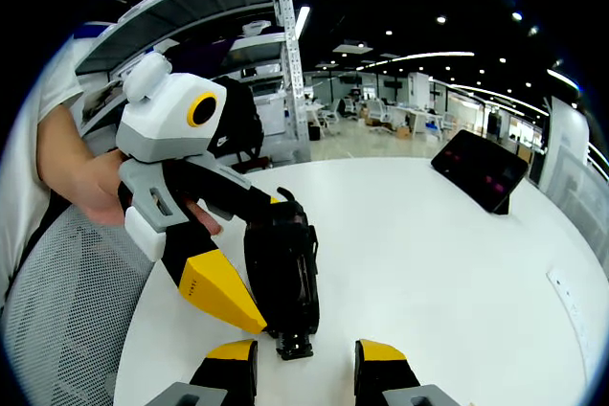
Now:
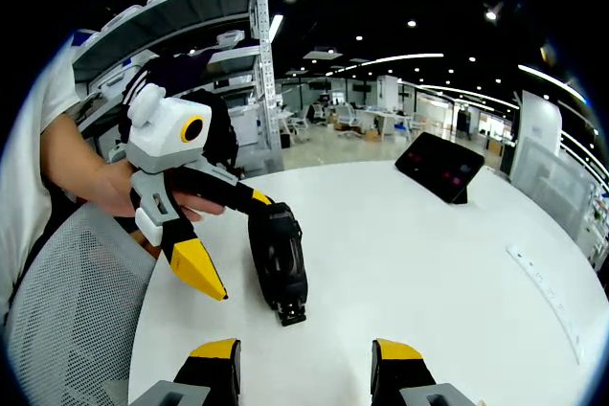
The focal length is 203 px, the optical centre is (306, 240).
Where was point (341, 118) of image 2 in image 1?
[372, 113]
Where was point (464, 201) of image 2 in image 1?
[505, 212]
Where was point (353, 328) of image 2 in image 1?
hidden
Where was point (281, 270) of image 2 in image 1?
[287, 295]
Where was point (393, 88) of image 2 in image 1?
[424, 86]
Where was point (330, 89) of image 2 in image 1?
[361, 84]
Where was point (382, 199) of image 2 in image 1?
[418, 202]
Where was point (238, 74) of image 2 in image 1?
[265, 63]
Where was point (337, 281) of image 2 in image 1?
[359, 306]
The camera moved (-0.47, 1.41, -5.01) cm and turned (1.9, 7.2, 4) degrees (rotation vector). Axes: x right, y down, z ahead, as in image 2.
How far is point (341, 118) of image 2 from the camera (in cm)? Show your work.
In image 1: (372, 113)
Lens distortion: too large to triangulate
Depth by eye ≈ 395.8 cm
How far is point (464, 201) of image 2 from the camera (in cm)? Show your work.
In image 1: (505, 212)
Lens distortion: too large to triangulate
Depth by eye ≈ 34.2 cm
